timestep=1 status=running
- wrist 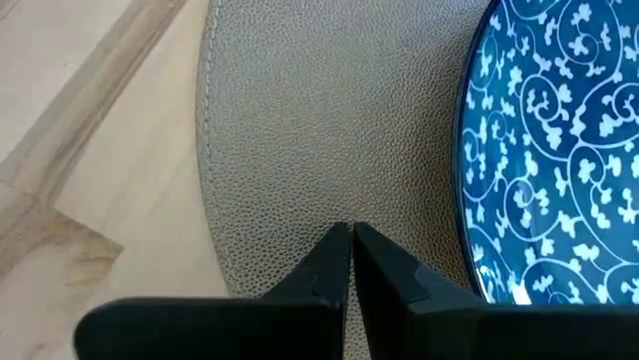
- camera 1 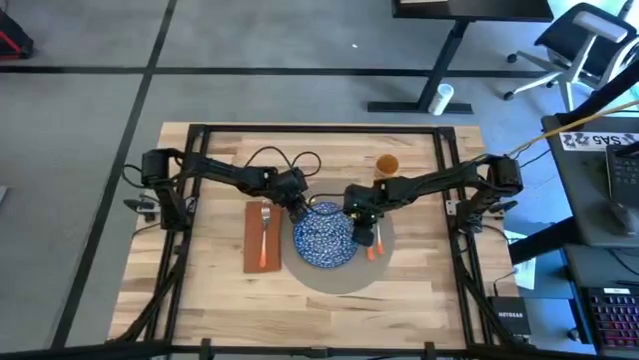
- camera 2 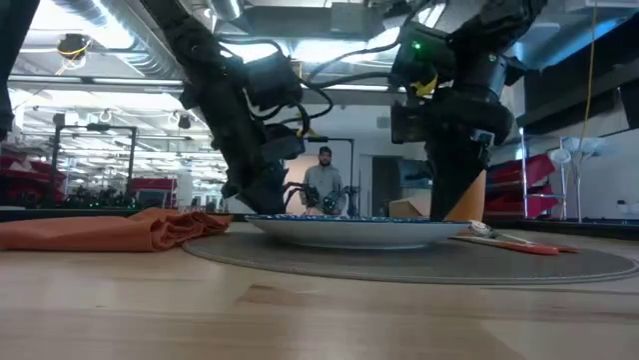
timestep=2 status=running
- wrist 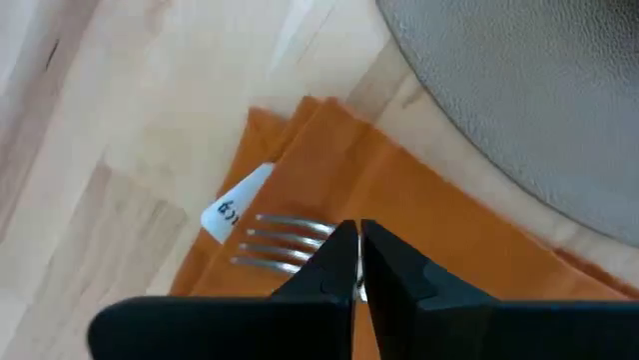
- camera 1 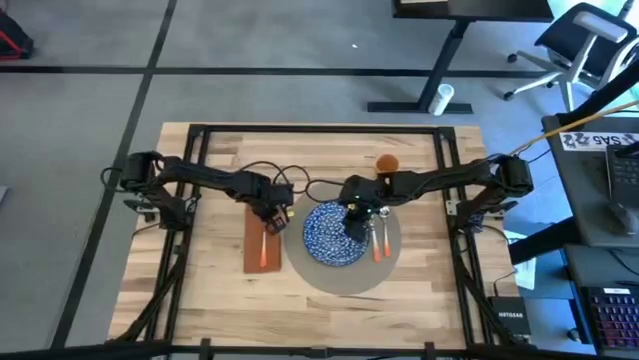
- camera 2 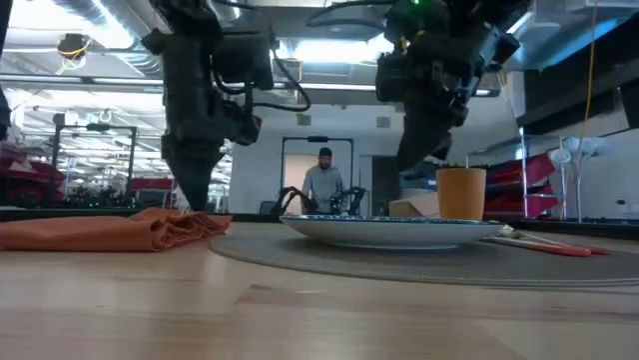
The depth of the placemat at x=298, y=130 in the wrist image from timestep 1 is 112 mm.
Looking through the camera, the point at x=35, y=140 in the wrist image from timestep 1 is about 98 mm away.
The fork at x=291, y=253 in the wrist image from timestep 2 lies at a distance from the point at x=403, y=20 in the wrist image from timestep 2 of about 97 mm.
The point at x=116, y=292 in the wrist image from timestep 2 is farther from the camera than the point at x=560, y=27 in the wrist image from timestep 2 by 28 mm.
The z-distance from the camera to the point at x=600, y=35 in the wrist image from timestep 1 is 130 mm.
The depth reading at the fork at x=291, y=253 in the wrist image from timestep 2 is 129 mm.
